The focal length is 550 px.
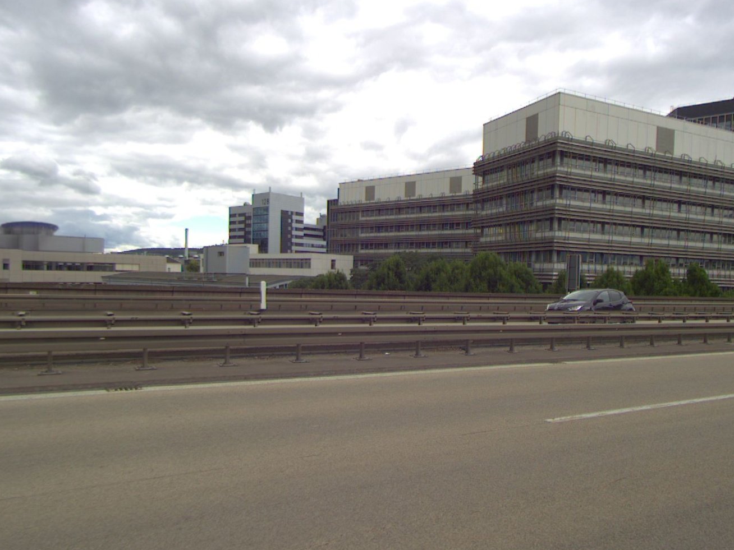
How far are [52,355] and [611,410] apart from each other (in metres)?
8.25

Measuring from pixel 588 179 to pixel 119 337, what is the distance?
255 ft

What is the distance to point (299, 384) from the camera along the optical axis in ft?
26.3

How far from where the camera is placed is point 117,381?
7.69 meters

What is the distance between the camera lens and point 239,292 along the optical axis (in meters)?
24.0

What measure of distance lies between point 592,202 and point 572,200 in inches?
211

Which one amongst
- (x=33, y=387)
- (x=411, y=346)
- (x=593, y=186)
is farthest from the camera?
(x=593, y=186)

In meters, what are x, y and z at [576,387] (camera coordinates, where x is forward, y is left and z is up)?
(8.25, -3.14, -1.63)

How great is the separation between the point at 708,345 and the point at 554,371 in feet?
27.1

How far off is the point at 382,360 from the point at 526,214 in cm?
7312

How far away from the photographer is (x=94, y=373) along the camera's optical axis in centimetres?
787

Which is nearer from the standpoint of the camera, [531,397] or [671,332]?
[531,397]

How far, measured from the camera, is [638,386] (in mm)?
8543

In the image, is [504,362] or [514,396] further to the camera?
[504,362]

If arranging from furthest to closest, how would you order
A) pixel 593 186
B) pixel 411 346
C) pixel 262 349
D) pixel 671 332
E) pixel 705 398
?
1. pixel 593 186
2. pixel 671 332
3. pixel 411 346
4. pixel 262 349
5. pixel 705 398

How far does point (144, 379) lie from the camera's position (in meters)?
7.91

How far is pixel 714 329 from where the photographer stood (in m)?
18.5

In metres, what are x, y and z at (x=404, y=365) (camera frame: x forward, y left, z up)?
(10.13, -0.70, -1.60)

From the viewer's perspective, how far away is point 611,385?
849 centimetres

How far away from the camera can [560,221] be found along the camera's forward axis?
3019 inches

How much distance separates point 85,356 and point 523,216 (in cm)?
7597

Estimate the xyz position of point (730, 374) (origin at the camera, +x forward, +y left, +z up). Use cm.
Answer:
(1004, -664, -175)

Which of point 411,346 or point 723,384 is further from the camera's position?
point 411,346
